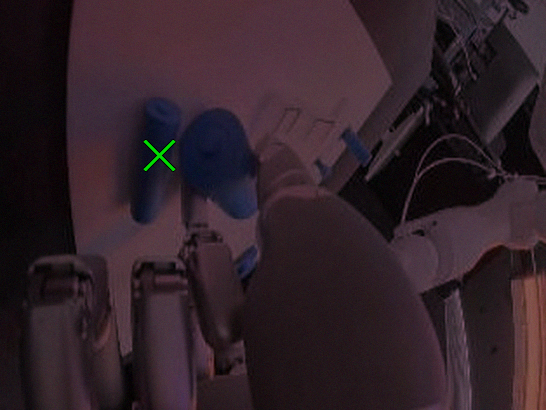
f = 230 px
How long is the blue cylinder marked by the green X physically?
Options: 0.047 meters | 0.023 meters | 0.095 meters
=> 0.047 meters
